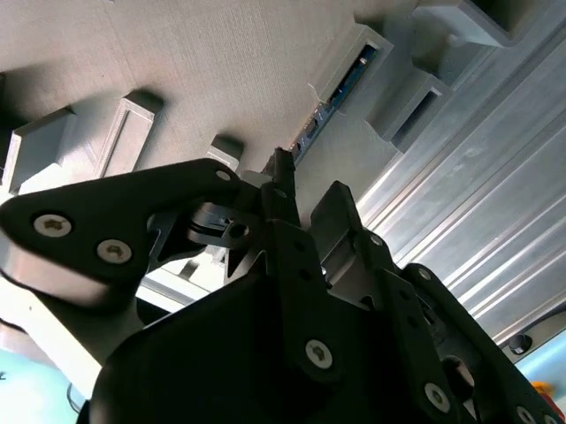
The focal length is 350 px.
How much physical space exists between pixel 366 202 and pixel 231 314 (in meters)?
0.16

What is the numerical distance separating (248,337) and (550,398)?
11.27 inches

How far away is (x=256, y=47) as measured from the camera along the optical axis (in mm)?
166

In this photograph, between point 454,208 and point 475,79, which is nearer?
point 475,79

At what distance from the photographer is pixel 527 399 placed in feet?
0.28

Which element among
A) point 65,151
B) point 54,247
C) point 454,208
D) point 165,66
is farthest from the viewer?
point 454,208

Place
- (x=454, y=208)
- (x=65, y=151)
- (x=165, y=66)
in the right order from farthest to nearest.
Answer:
1. (x=454, y=208)
2. (x=65, y=151)
3. (x=165, y=66)

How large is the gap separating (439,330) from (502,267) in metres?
0.17

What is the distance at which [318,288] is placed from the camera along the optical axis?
0.08 meters

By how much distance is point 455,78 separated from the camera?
177 millimetres

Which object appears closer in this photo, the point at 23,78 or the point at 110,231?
the point at 110,231

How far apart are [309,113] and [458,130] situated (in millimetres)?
84

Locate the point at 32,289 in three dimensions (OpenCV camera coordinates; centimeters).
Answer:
(-4.9, 1.6, 6.7)

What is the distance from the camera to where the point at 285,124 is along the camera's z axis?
0.19m

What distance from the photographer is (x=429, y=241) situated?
23.1 centimetres

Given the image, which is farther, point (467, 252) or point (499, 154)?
point (467, 252)

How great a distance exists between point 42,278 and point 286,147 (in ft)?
0.47

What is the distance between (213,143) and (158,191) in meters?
0.09

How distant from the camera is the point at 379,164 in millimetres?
198

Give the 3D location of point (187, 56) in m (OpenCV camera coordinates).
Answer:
(-0.045, -0.074, 0.168)

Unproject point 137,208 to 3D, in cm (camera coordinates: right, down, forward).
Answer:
(-3.6, 0.0, 8.6)

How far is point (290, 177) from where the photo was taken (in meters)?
0.14

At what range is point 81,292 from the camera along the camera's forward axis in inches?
2.65
